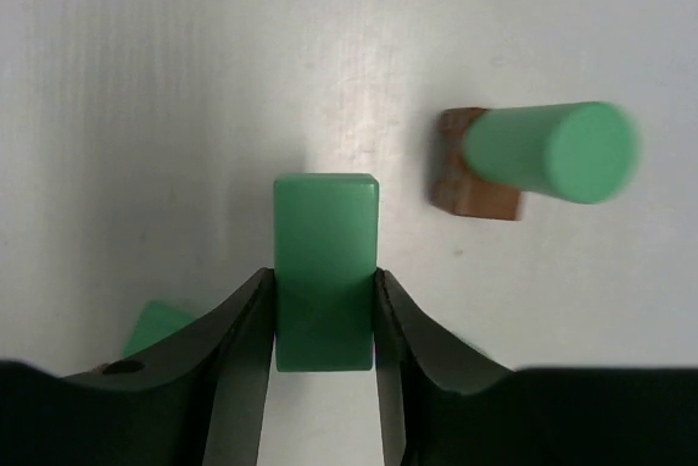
Horizontally in the image, the brown block at pixel (463, 193) is, relative to the green cylinder, to the left.
Since the green rectangular block at pixel (325, 214) won't move, the green cylinder must go to the left in the image to meet it.
toward the brown block at pixel (463, 193), the camera-relative depth direction for the green rectangular block at pixel (325, 214): farther
